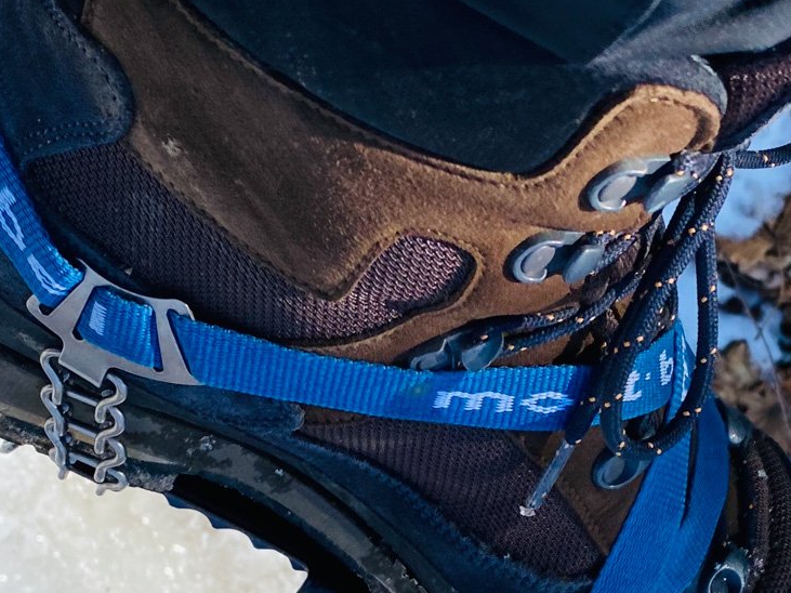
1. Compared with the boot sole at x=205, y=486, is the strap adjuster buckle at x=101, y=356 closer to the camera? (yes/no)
yes
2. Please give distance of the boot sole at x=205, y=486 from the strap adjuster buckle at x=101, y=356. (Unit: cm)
7.3 centimeters
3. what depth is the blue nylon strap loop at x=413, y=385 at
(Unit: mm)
408 millimeters
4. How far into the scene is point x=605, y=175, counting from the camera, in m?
0.363 meters
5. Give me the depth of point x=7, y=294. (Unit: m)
0.416 meters
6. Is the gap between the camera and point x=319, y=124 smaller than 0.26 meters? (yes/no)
no
